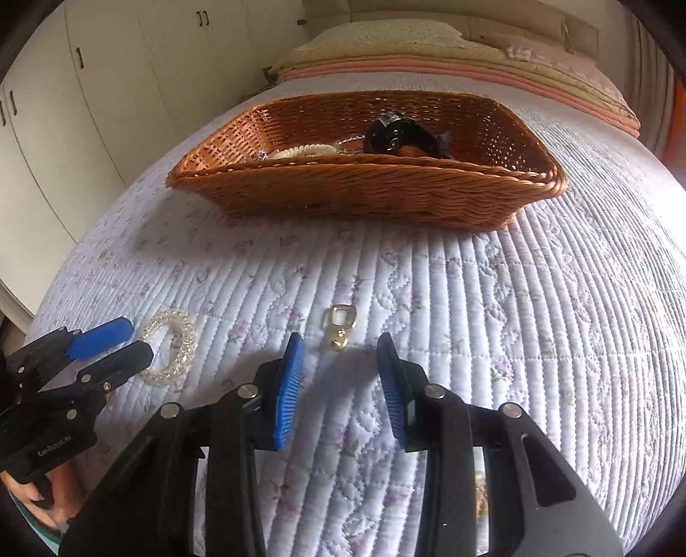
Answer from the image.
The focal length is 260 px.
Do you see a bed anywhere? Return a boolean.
True
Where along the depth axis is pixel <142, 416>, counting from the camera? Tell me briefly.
Its depth is about 0.111 m.
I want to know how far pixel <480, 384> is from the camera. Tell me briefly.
0.106 m from the camera.
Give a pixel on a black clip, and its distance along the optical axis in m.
<392, 133>, 0.174 m
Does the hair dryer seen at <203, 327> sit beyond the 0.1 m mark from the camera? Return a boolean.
I can't spot any hair dryer.
